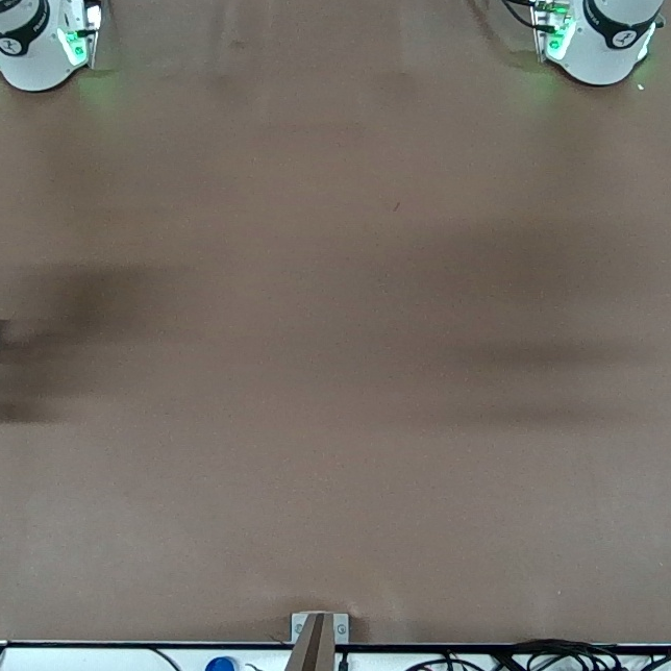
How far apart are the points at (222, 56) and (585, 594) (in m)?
1.094
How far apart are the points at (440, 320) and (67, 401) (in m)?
0.612
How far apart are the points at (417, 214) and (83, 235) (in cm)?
58.1
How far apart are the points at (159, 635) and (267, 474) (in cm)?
26.4
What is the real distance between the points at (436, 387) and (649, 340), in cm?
35.5
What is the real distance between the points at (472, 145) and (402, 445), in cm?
55.4
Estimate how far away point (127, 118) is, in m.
1.275
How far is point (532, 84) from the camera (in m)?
1.282
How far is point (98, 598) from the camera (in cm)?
98.4
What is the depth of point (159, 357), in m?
1.113
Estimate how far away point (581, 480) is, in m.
1.028
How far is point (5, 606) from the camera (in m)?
0.980
